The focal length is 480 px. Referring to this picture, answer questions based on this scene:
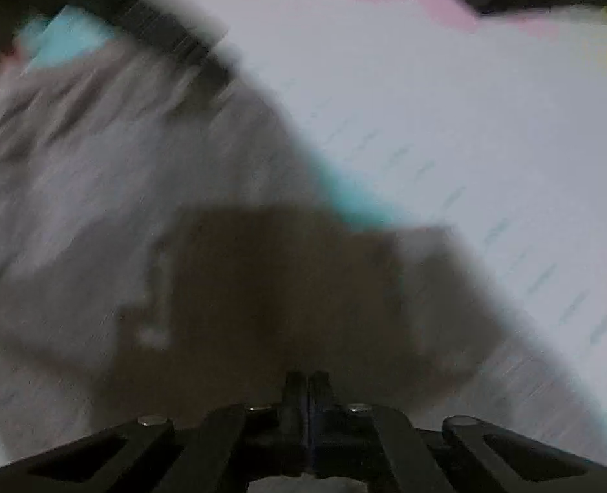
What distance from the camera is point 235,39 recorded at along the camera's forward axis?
0.361 meters

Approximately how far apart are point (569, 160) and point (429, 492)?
27.6 centimetres

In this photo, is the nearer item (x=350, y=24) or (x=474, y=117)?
(x=474, y=117)

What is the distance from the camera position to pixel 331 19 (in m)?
0.374

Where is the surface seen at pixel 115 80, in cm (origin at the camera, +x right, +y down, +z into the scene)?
(-12.1, -10.9, 28.1)

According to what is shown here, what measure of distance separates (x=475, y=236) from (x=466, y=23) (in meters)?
0.238

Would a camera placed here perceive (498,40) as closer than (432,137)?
No

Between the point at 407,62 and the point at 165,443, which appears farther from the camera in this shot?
the point at 407,62

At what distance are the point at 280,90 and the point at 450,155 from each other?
0.123 m

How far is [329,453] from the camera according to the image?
9.3 cm

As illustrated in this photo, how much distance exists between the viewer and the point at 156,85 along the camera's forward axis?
0.273 metres

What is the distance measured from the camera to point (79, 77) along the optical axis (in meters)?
0.288

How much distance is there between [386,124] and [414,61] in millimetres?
80

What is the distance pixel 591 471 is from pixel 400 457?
3.3 centimetres

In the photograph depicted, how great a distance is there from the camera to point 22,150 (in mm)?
258

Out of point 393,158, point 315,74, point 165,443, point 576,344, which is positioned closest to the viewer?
point 165,443

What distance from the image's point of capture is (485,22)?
14.66 inches

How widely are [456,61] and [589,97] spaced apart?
0.360ft

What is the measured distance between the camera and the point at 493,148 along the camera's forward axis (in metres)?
0.278

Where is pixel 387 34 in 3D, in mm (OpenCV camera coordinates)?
(67, -172, 357)

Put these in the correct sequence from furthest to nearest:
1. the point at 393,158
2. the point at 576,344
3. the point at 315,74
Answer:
the point at 315,74 → the point at 393,158 → the point at 576,344

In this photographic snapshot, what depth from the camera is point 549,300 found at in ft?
0.705

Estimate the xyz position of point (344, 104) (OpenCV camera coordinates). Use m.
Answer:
(0.027, -0.094, 0.305)
